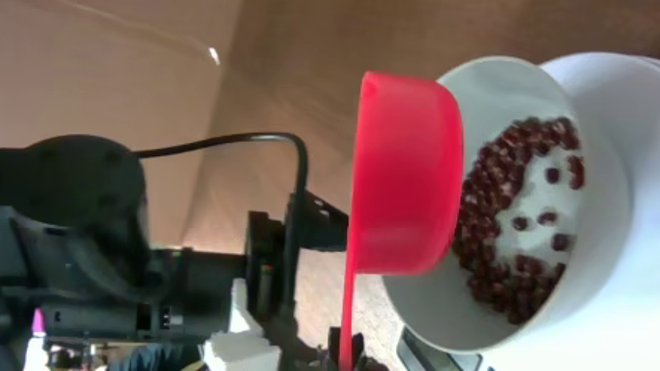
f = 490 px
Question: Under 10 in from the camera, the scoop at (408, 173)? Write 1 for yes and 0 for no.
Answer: 1

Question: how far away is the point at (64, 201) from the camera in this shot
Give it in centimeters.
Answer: 22.1 cm.

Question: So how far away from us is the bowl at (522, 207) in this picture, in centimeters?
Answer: 22.0 cm.

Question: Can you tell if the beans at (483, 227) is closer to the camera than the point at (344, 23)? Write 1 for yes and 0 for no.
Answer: 1

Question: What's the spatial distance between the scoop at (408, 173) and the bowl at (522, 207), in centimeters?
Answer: 12.3 cm.

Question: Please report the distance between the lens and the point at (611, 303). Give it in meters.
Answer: 0.180 m.

